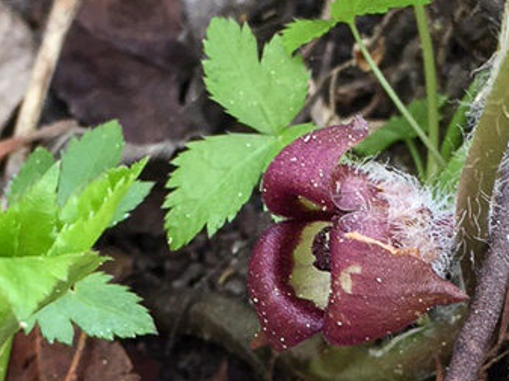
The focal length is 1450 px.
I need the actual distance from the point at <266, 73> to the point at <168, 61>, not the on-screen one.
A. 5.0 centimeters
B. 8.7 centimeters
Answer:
A
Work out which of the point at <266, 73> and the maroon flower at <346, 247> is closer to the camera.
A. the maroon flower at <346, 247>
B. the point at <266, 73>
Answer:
A
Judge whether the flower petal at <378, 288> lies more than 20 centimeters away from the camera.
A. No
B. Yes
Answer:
A
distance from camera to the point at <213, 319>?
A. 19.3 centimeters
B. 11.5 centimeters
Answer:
A
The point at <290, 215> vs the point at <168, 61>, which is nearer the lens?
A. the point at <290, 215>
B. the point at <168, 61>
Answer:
A
